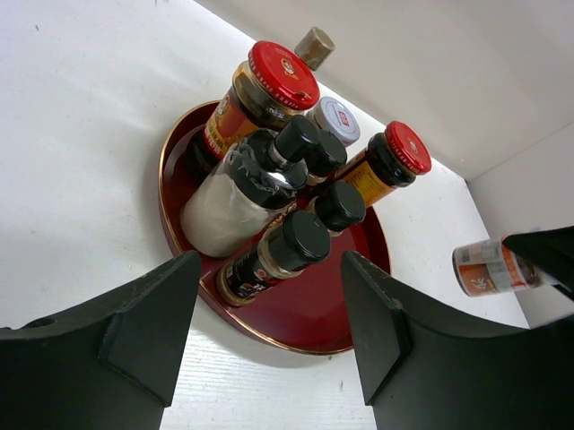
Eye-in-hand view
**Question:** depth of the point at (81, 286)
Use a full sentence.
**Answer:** In this image, the depth of the point at (81, 286) is roughly 9.4 inches.

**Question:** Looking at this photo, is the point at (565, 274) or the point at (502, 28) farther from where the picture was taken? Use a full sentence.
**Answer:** In this photo, of the point at (565, 274) and the point at (502, 28), the more distant one is the point at (502, 28).

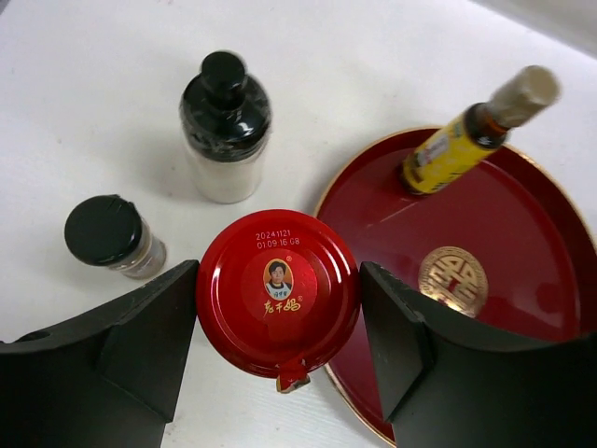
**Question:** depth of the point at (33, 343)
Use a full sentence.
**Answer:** In this image, the depth of the point at (33, 343) is roughly 2.7 inches.

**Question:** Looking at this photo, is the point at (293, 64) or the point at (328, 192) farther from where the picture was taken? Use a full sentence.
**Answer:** In this photo, of the point at (293, 64) and the point at (328, 192), the more distant one is the point at (293, 64).

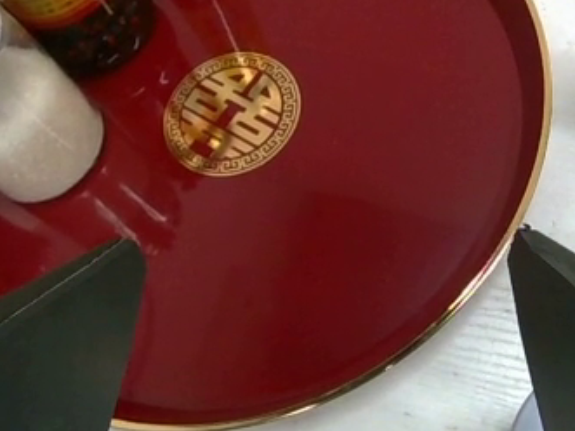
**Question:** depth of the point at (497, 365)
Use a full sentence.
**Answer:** In this image, the depth of the point at (497, 365) is roughly 10.5 inches.

